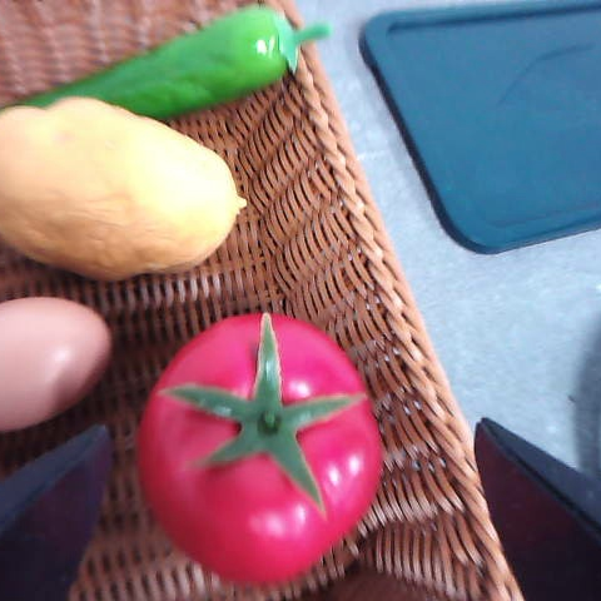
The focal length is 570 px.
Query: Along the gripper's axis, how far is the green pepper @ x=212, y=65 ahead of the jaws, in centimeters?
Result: 14.8 centimeters
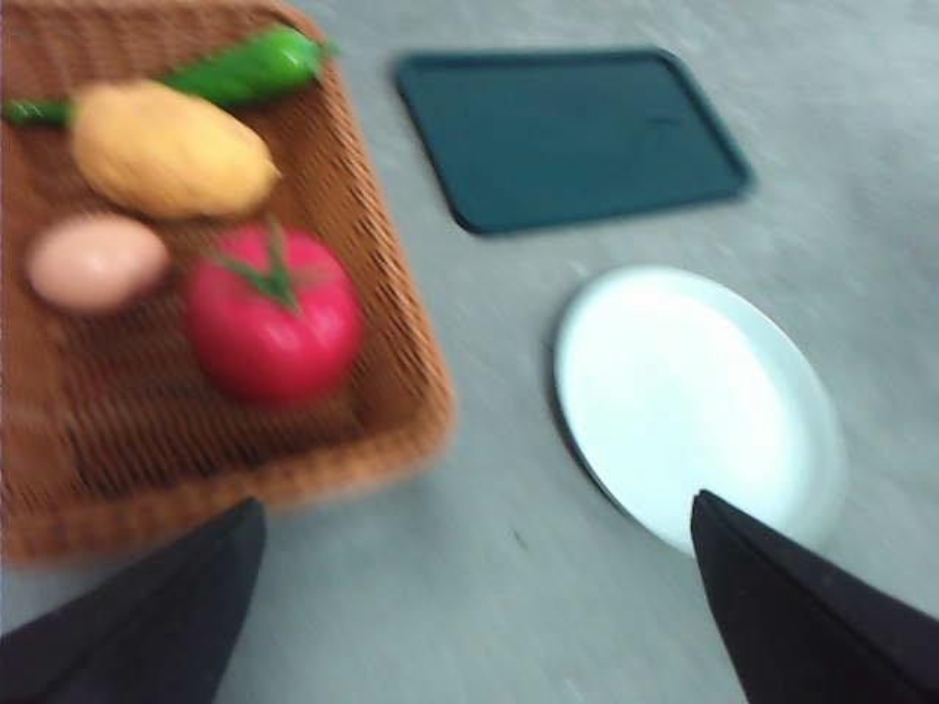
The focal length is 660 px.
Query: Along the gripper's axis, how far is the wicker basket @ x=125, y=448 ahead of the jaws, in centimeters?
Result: 17.0 centimeters
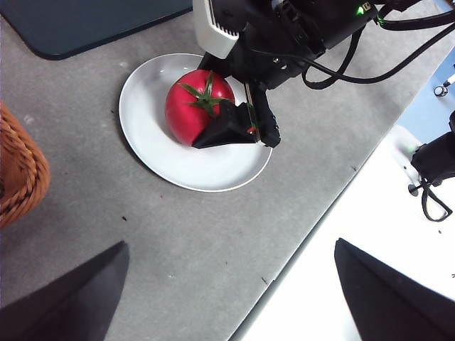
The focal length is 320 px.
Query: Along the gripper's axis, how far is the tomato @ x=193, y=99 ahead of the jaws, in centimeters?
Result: 23.5 centimeters
